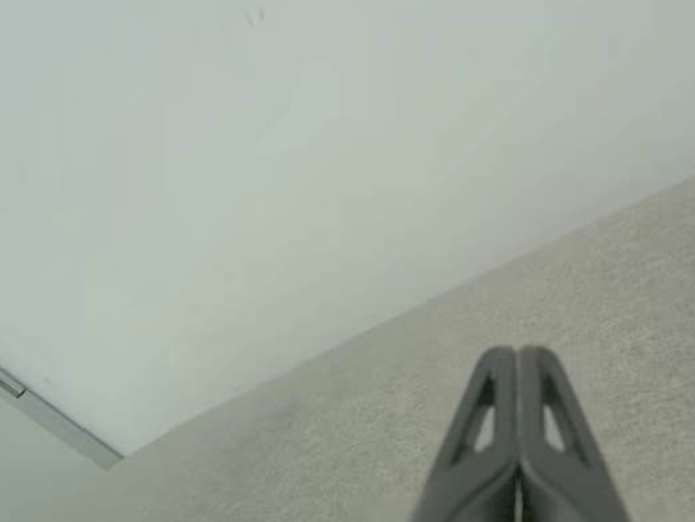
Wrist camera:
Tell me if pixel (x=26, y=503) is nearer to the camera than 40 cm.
No.
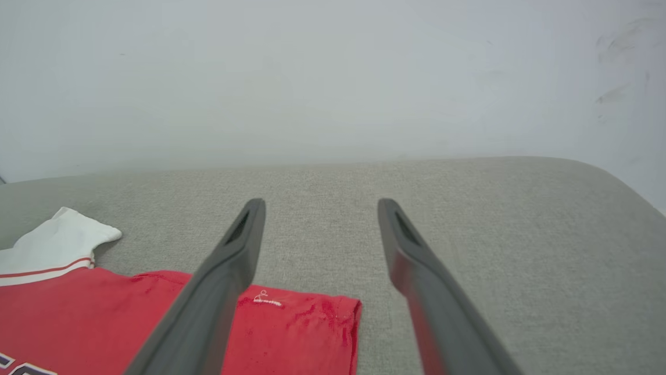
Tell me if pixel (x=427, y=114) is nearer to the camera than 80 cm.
Yes.
